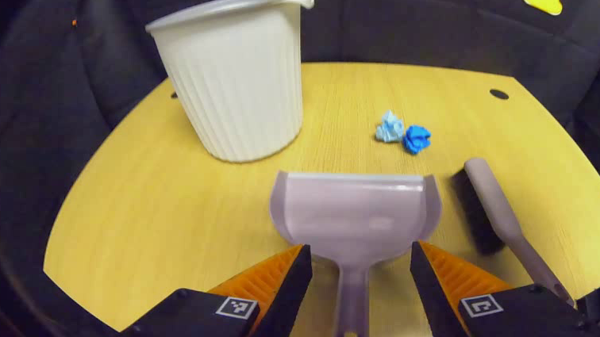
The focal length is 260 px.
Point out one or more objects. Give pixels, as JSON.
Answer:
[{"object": "smooth dustpan", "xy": [356, 213]}]

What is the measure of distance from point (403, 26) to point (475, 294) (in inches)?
22.84

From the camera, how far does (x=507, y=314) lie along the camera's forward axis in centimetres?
4.9

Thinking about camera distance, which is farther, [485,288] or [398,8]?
[398,8]

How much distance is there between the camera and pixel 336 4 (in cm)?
45.0

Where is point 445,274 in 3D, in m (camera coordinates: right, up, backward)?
(0.065, -0.057, -0.094)

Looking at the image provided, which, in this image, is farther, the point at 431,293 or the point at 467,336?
the point at 431,293

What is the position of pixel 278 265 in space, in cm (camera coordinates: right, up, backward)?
(-1.3, -5.8, -12.7)

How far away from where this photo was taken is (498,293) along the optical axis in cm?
6.2

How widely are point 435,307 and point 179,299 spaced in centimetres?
10.8

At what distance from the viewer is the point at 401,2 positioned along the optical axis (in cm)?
39.5

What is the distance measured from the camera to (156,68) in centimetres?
63.3

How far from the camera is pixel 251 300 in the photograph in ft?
0.30

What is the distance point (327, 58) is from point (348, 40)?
0.07 m

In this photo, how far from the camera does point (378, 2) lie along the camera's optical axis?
16.11 inches

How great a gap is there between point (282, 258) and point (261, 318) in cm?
5.7

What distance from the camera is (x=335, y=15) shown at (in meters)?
0.47

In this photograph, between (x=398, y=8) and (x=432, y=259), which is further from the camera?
(x=398, y=8)
